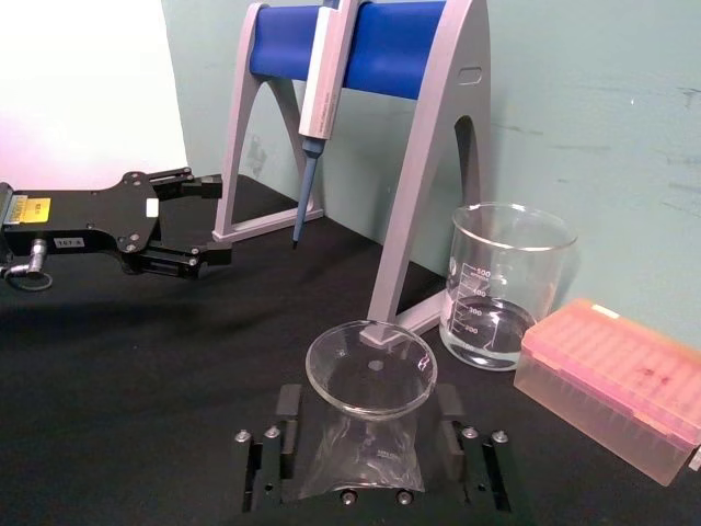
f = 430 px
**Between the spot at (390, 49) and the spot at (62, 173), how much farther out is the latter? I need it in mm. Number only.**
557

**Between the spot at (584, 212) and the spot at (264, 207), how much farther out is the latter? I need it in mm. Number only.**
313

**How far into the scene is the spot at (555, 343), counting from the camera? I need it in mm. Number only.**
312

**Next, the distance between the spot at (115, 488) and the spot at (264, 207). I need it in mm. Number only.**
467

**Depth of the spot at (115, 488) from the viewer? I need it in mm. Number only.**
257

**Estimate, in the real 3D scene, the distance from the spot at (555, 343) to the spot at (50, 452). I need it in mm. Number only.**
352

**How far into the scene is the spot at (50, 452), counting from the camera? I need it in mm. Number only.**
278

